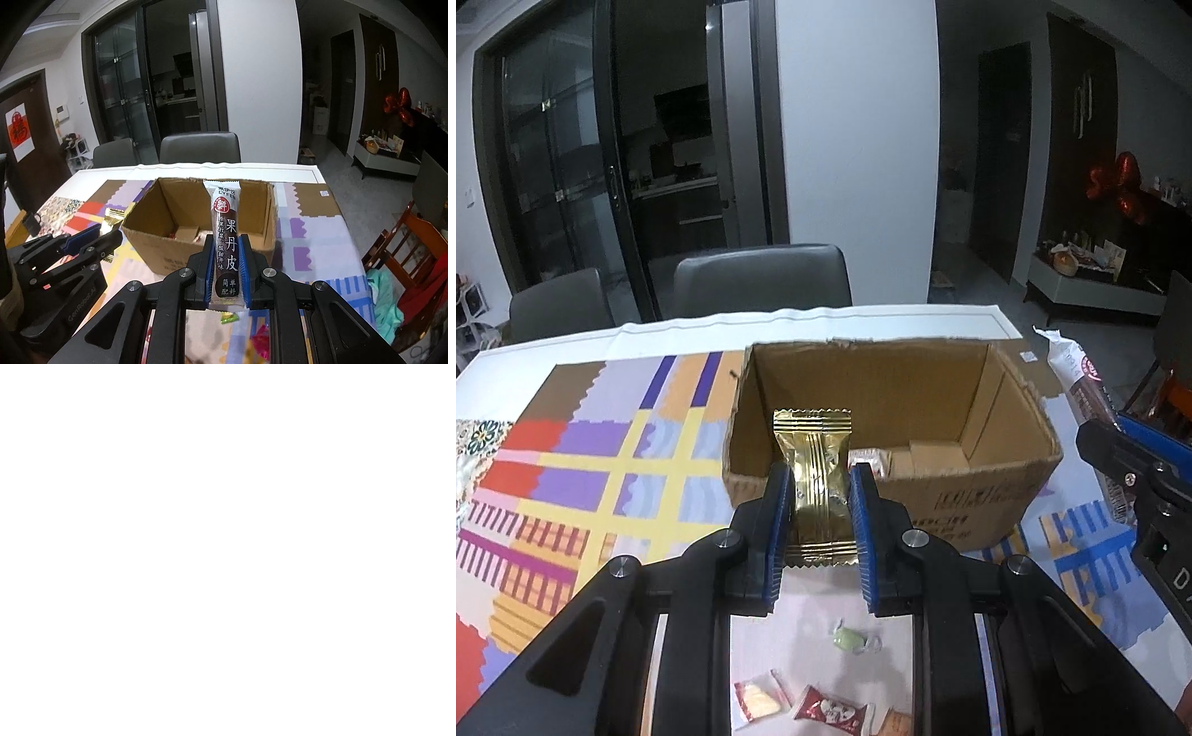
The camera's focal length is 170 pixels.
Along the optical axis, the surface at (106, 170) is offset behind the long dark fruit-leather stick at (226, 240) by 70 cm.
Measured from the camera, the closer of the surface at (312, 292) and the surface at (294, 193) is the surface at (312, 292).
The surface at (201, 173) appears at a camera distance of 65 cm.
